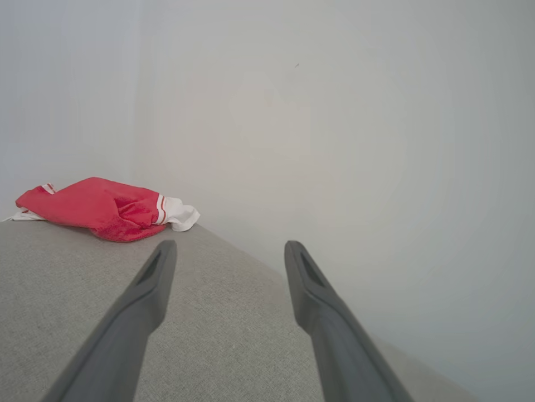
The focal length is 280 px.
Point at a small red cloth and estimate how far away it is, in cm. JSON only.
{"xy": [103, 205], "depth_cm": 41.3}
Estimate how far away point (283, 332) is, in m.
0.319
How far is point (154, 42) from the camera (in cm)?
84.7
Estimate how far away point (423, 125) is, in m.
0.426
